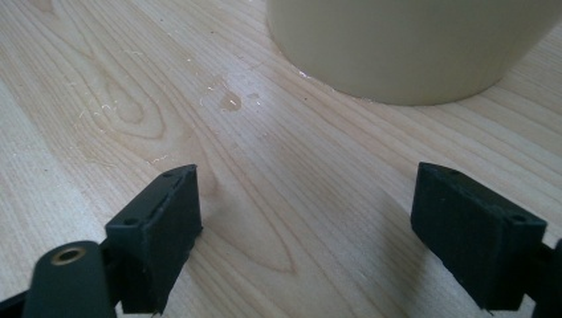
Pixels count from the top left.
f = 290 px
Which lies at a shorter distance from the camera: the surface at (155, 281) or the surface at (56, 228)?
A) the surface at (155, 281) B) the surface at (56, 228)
A
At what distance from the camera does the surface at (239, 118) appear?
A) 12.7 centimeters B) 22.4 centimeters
A
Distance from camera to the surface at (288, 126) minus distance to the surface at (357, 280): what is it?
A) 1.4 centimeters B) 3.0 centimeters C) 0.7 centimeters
B
